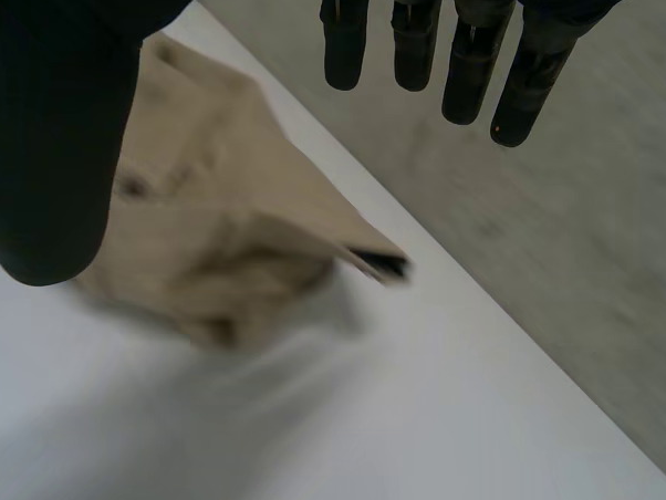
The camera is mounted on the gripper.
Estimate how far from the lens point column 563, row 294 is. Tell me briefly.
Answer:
Estimated at 614 millimeters.
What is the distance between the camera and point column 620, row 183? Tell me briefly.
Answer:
Approximately 560 millimeters.
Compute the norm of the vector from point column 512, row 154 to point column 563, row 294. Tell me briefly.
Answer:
It's about 211 millimeters.
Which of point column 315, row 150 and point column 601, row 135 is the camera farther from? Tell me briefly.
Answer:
That would be point column 315, row 150.
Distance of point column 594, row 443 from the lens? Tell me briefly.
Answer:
557 millimeters or so.
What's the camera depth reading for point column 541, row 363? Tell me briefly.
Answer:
About 612 millimeters.
